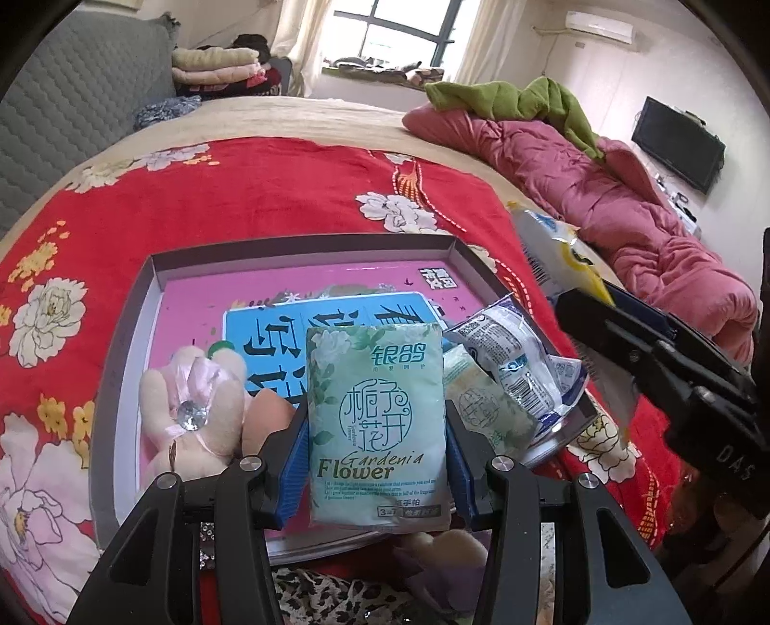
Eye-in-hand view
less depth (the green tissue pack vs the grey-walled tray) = green tissue pack
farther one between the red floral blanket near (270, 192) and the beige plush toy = red floral blanket
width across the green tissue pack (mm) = 47
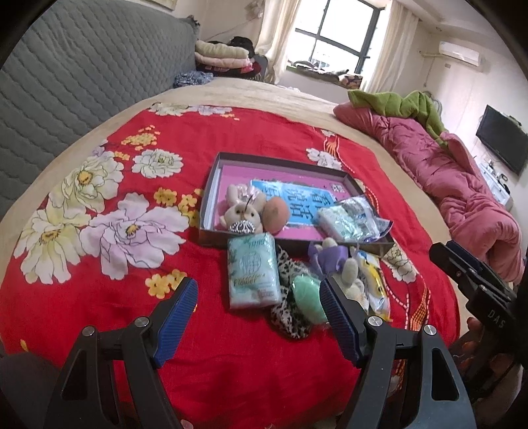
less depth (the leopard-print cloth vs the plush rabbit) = leopard-print cloth
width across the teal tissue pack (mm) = 55
